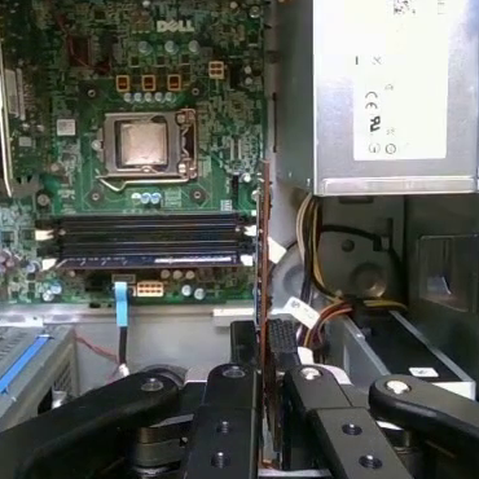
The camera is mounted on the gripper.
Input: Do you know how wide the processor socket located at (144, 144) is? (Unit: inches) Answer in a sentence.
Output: My estimate is 1.8 inches.
